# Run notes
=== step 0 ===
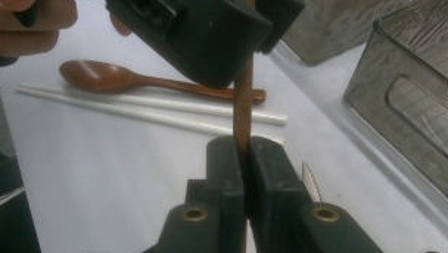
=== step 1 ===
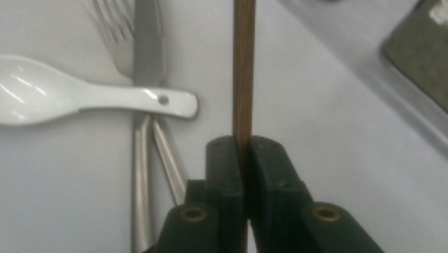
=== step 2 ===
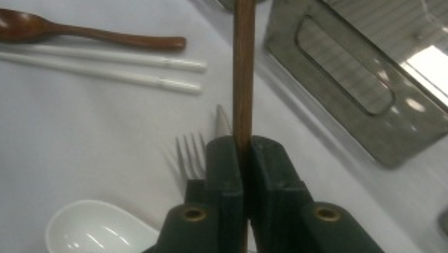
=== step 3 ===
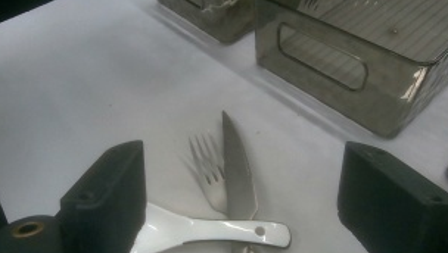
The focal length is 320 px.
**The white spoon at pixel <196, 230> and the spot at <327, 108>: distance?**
I get 15.7 cm.

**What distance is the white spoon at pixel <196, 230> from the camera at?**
About 20.6 cm.

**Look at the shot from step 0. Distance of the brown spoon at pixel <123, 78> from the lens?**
It's 28.2 cm away.

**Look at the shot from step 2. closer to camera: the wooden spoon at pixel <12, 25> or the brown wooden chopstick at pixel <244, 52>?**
That's the brown wooden chopstick.

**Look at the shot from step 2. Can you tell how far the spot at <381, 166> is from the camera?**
Around 23.9 cm.

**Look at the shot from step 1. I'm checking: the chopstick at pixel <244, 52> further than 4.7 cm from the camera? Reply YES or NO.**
YES

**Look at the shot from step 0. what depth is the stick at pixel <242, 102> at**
About 8.9 cm from the camera.

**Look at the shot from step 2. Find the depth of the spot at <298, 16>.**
It's 22.9 cm away.

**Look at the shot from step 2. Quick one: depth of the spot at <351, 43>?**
It's 20.2 cm away.

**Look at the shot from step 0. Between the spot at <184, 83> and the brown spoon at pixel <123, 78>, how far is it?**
Approximately 5.5 cm.

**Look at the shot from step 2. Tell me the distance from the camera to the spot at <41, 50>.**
It's about 26.8 cm away.

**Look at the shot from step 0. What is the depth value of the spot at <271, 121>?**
The camera is 26.8 cm from the spot at <271, 121>.

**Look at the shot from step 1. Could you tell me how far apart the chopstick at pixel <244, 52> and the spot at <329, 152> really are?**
Approximately 13.0 cm.

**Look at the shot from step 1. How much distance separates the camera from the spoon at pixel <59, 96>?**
It's 18.8 cm away.

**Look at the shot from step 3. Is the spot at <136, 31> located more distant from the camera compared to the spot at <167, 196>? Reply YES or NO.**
YES

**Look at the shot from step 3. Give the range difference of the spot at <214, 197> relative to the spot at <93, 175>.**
About 16.0 cm further away.

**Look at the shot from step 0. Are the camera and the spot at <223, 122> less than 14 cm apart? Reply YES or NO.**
NO

